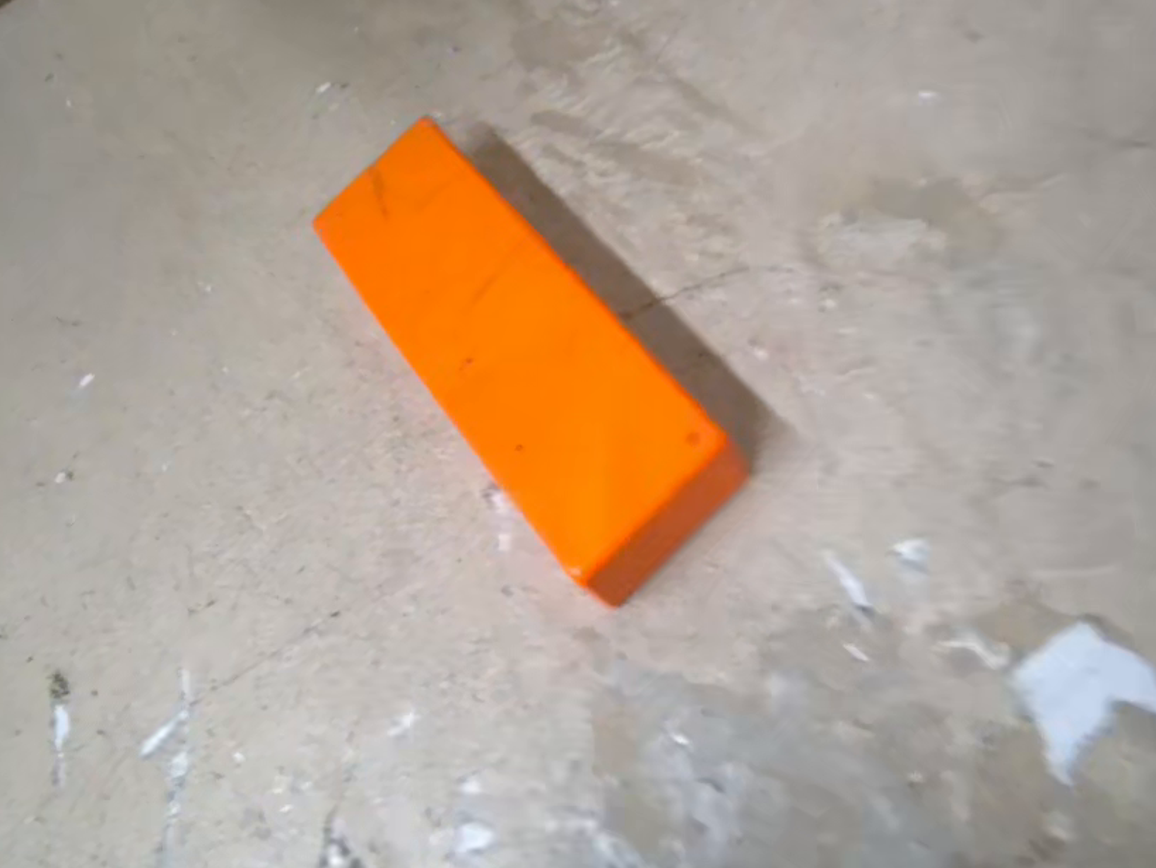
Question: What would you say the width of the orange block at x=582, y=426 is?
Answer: 28 mm

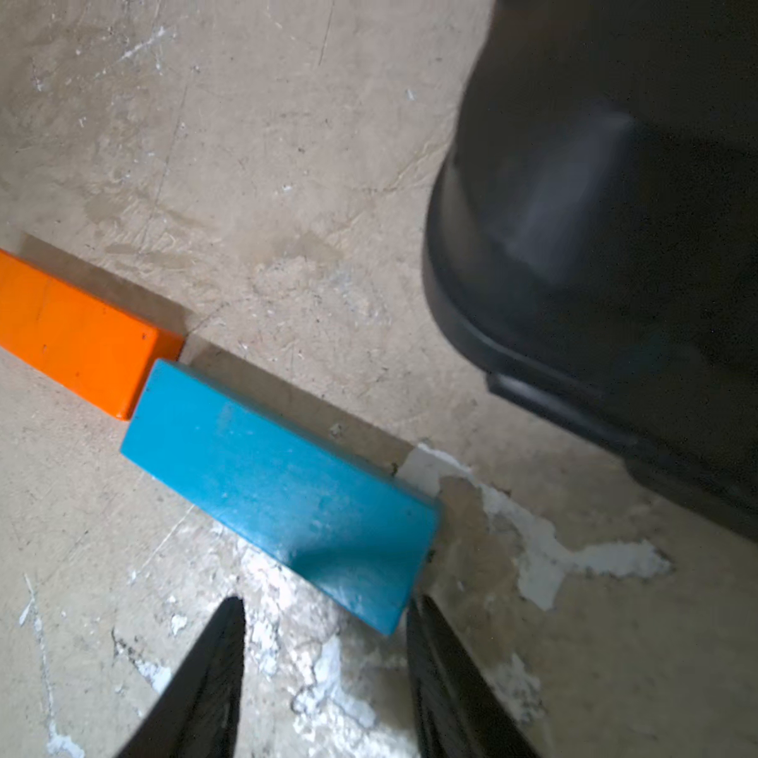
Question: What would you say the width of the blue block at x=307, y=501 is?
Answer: 30 mm

